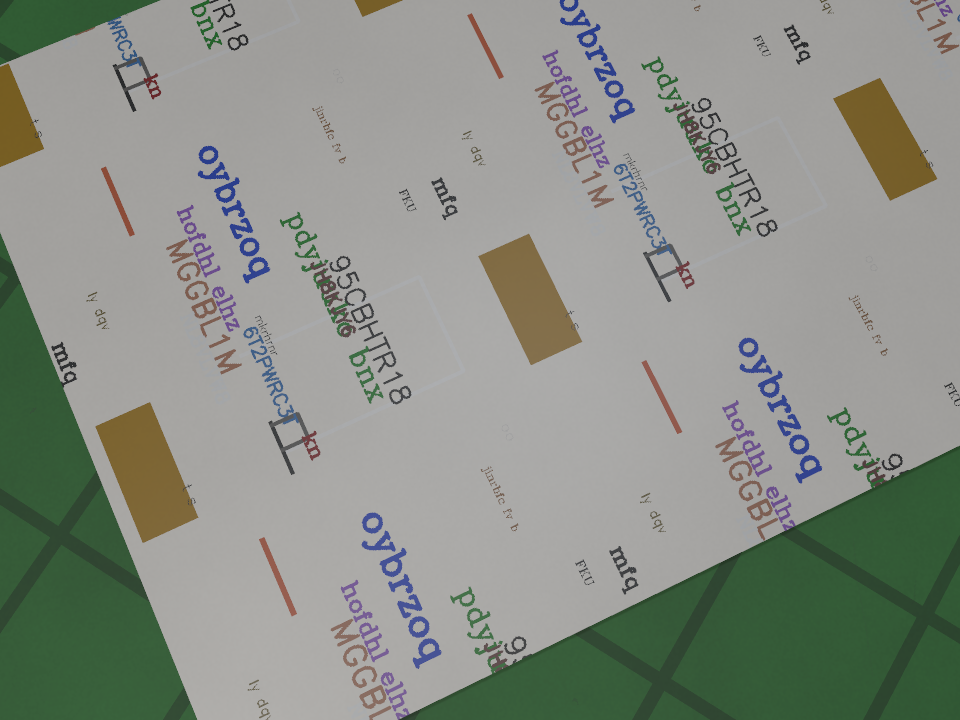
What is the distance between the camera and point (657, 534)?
22.0 cm

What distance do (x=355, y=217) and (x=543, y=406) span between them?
0.056 meters

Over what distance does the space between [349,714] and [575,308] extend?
0.093 meters

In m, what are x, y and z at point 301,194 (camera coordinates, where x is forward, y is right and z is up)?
(0.232, -0.038, 0.035)

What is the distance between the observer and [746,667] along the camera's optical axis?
226mm

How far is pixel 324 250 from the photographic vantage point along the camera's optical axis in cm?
22.9

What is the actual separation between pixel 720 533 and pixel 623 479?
0.022 metres

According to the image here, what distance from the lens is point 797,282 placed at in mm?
231

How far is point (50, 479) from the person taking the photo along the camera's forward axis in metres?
0.230

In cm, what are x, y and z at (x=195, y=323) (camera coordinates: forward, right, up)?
(22.6, -5.9, 0.8)

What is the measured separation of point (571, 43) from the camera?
24.0 cm

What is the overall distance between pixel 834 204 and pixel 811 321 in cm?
2.7

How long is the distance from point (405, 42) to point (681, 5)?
6.2 centimetres

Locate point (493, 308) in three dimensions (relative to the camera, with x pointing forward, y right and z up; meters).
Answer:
(0.228, 0.003, 0.011)

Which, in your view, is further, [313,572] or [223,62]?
[223,62]

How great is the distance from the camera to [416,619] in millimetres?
216

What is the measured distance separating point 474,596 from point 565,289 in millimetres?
66

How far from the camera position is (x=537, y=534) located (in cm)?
21.9

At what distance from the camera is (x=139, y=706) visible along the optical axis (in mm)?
222
